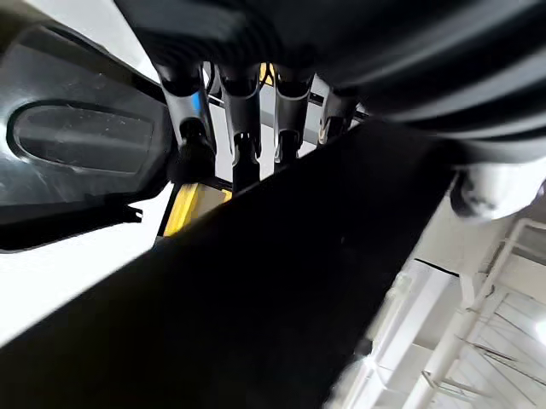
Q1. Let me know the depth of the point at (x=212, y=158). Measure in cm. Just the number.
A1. 9.2

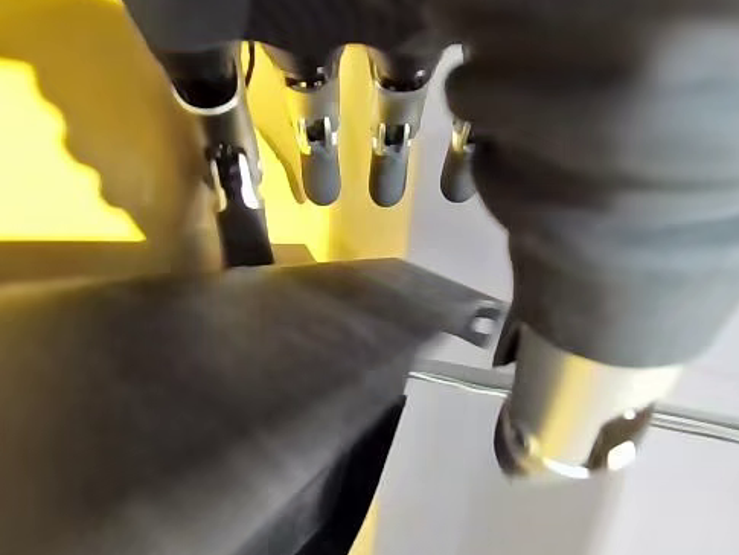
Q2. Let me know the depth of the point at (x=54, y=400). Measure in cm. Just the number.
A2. 7.1

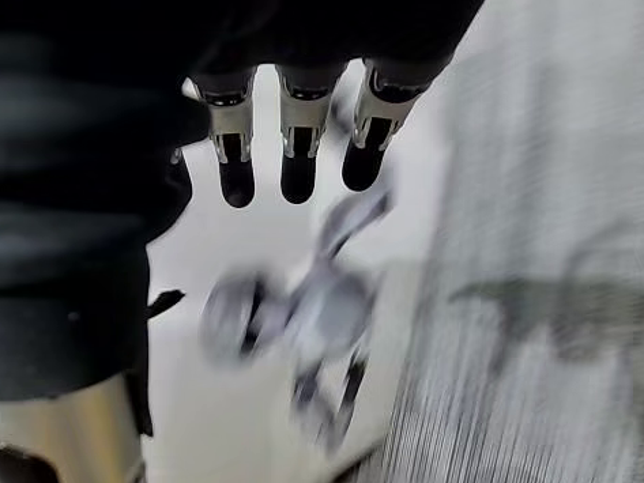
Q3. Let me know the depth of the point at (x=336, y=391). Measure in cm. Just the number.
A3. 48.7

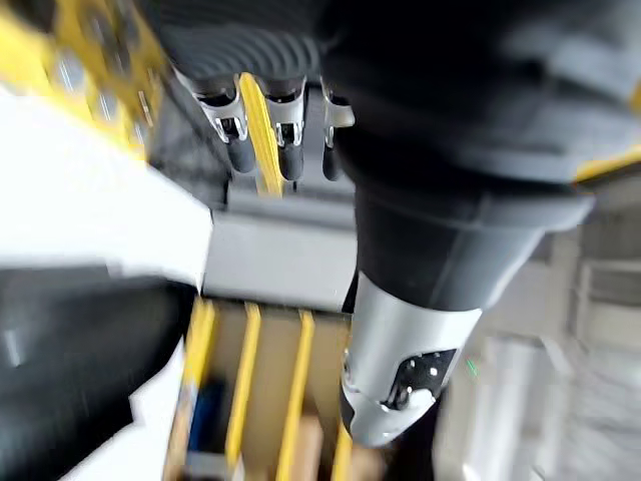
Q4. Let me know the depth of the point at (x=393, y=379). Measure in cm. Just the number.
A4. 13.1

